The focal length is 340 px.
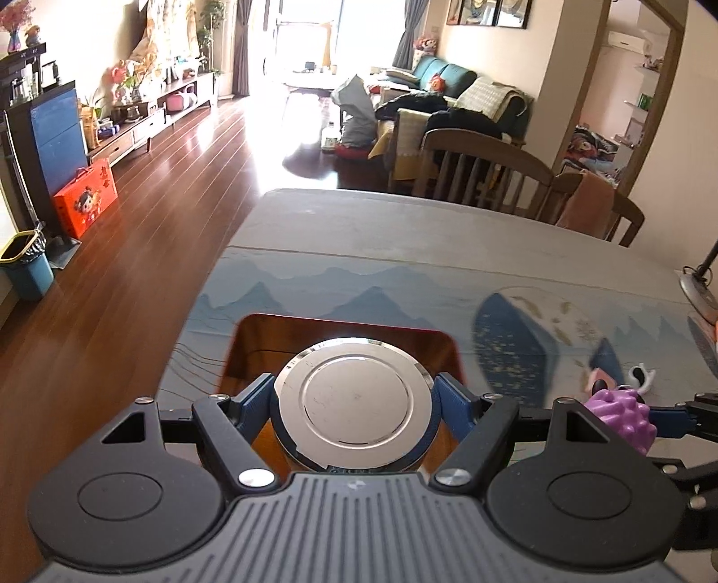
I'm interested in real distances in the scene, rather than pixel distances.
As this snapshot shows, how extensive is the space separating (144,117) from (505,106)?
2.738 metres

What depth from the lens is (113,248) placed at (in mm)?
1456

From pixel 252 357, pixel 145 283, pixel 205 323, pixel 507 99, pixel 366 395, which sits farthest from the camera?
pixel 507 99

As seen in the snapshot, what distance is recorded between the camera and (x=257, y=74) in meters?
3.714

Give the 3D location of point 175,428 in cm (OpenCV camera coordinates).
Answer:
(-5.4, 3.9, 8.6)

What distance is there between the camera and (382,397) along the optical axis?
0.440 feet

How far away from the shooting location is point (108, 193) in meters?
1.658

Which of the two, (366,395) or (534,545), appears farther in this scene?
(366,395)

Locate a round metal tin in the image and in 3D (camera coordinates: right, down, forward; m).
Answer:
[352,400], at (-0.001, 0.041, 0.133)

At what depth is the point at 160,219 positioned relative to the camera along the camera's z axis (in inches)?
66.51

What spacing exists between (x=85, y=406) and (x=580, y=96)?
3020mm

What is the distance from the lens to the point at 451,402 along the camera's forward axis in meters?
0.121

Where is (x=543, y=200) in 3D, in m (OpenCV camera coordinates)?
(0.618, -0.324, 0.940)

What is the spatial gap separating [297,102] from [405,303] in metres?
3.166

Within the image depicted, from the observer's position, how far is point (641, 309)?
0.457 metres

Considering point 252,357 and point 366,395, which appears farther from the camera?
point 252,357

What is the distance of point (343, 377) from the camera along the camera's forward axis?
0.464 ft

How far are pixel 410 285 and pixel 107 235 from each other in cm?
189.7
